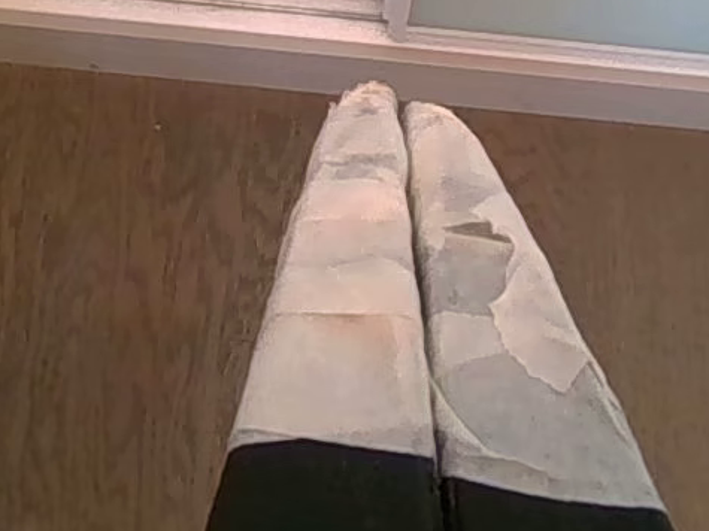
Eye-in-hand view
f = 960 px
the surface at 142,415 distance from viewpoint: 71.6 cm
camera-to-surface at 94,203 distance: 77.0 cm
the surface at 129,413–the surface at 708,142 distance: 52.6 cm
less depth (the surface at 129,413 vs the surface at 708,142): the surface at 129,413
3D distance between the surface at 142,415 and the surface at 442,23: 37.5 cm
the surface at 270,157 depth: 79.7 cm
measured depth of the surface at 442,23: 74.1 cm
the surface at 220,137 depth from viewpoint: 79.9 cm
